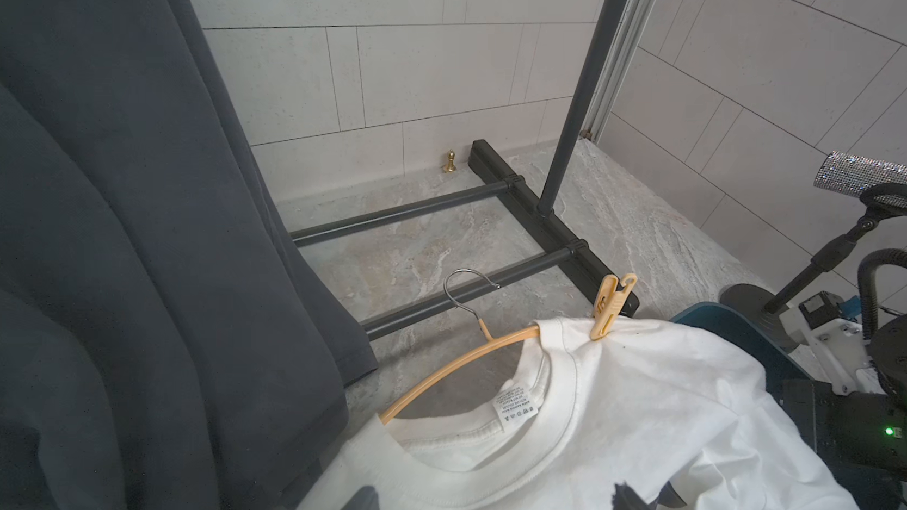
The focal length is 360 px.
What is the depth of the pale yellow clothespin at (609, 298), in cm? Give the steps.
Physical size ≈ 5.5 cm
Edge pixels: (589, 336), (621, 278)
Apparent size = √((621 - 589)² + (336 - 278)²) = 66 px
Distance = focal length × physical size / apparent size = 360 × 5.5 / 66 = 30.0 cm
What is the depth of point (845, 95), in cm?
50.6
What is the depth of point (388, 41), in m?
0.470
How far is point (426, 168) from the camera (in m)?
0.632
